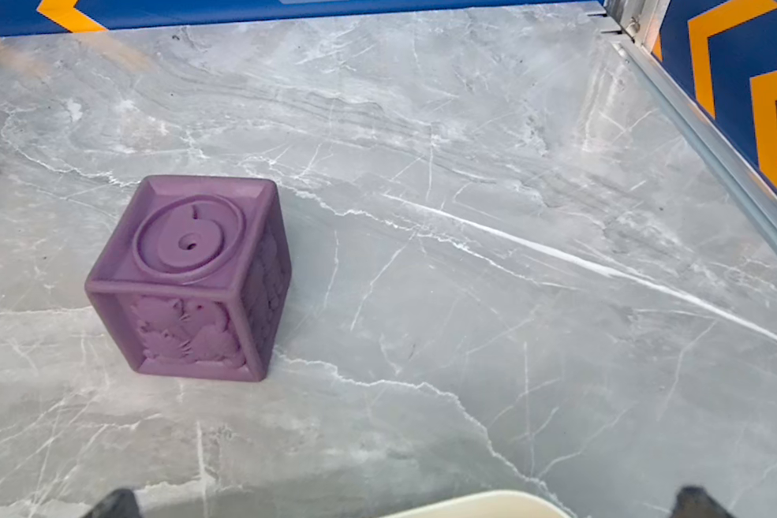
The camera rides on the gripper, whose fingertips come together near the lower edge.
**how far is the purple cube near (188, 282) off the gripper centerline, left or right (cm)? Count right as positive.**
-7.7

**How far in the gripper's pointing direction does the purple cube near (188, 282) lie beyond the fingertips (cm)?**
9.3

